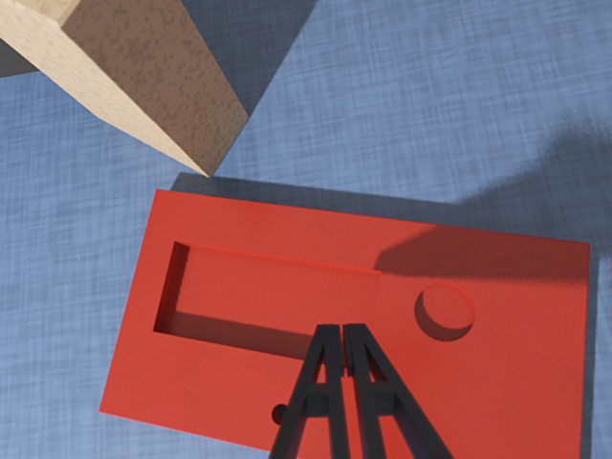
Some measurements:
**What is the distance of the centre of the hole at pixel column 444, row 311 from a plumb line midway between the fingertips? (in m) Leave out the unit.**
0.031

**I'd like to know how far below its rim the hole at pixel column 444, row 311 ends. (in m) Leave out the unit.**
0.004

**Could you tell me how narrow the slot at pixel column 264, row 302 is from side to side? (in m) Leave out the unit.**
0.032

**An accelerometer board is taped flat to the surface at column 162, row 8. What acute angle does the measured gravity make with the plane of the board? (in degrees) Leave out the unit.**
0

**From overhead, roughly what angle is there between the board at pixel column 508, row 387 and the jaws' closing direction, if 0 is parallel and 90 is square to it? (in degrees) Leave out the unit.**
12

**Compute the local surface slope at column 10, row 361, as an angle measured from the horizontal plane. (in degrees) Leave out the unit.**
0

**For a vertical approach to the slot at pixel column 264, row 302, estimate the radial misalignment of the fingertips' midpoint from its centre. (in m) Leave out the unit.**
0.029

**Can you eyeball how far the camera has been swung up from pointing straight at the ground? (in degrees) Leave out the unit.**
17

